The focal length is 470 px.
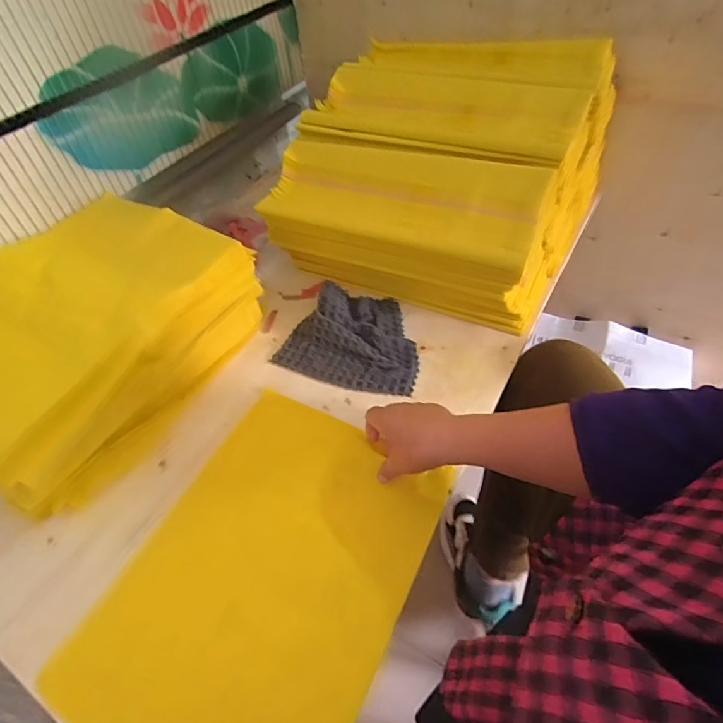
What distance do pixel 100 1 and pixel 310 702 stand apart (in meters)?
0.87

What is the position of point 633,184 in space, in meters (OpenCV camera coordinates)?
(0.489, -0.318, 0.833)

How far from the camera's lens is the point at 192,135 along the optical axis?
82.6 cm

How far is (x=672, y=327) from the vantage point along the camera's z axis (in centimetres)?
97.4

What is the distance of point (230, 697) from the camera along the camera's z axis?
0.41 metres

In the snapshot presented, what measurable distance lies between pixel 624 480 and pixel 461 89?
0.54 meters

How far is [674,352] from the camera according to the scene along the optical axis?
95.3 centimetres

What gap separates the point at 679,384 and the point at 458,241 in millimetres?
683

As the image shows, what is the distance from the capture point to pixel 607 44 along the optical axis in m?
0.67

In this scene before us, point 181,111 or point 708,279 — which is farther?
point 708,279

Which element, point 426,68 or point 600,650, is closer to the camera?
point 600,650

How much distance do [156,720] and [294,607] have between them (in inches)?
5.33

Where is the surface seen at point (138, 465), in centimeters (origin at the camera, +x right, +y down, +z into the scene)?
(-26.0, 12.1, 56.4)

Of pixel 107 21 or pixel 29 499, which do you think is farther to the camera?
pixel 107 21

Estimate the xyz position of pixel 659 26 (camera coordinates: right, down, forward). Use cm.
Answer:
(44.0, -49.5, 67.8)

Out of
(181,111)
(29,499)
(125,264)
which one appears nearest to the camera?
(29,499)

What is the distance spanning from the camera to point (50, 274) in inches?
23.73

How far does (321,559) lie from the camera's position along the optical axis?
0.48 meters

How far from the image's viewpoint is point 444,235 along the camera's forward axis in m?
0.55

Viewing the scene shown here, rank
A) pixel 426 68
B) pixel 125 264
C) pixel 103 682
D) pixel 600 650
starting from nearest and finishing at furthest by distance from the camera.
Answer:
1. pixel 600 650
2. pixel 103 682
3. pixel 125 264
4. pixel 426 68

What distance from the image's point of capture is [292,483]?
510 mm

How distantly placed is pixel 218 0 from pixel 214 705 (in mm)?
984

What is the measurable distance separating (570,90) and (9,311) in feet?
2.43
